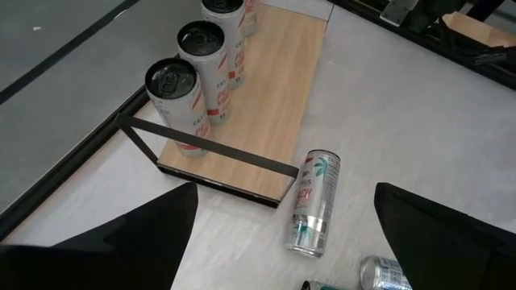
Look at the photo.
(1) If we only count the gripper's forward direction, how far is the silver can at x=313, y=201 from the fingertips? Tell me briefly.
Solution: About 23.2cm.
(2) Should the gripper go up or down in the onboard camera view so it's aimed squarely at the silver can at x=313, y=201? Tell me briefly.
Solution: Down from the camera's view.
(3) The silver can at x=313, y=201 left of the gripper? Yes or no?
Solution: No.
